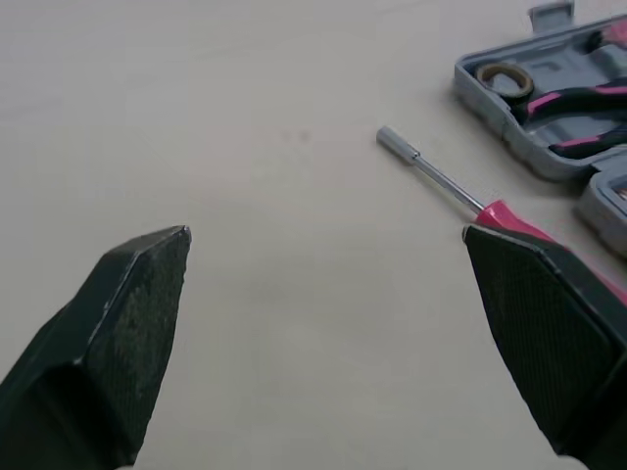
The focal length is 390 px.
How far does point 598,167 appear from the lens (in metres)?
0.220

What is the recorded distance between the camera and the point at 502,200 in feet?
0.718

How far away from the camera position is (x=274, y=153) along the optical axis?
0.851 feet

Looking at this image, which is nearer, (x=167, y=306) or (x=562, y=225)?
(x=167, y=306)

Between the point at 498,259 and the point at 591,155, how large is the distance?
20.4cm

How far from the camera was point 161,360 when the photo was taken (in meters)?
0.077

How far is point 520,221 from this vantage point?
0.204 m

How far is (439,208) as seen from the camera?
218mm

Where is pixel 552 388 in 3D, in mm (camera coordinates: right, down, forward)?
(41, 27, 66)

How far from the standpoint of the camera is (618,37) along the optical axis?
0.293 metres

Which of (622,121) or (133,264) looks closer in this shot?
(133,264)

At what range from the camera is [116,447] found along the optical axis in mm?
62

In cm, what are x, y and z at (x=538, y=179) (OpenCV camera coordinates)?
(13.5, -3.3, 22.9)

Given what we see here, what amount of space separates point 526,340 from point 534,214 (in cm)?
16.4

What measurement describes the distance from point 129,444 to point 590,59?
37.3cm

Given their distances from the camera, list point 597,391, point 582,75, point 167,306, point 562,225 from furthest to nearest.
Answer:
point 582,75
point 562,225
point 167,306
point 597,391

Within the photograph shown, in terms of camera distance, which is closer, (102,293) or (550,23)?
(102,293)

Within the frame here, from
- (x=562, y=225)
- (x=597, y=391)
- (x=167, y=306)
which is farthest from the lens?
(x=562, y=225)

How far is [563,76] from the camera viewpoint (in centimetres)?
28.2

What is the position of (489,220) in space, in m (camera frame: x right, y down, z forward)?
(0.094, -0.008, 0.205)

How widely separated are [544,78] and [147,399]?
0.325 metres

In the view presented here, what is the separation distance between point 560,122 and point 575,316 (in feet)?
0.787
